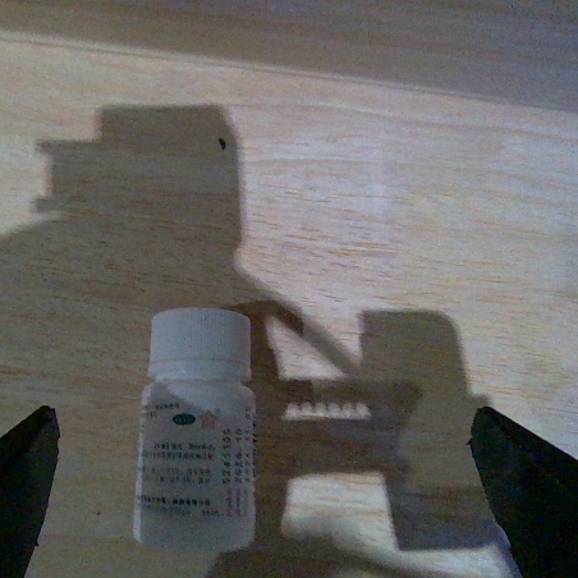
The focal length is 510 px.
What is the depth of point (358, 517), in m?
0.139
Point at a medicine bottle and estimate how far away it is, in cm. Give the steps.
Position in the image: (197, 436)
Edge pixels: (194, 308), (194, 549)
Apparent size = 549 - 308 = 241 px
Physical size ≈ 5.5 cm
Depth = focal length · physical size / apparent size = 510 · 5.5 / 241 = 11.6 cm
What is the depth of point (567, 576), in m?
0.078
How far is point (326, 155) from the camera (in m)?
0.171
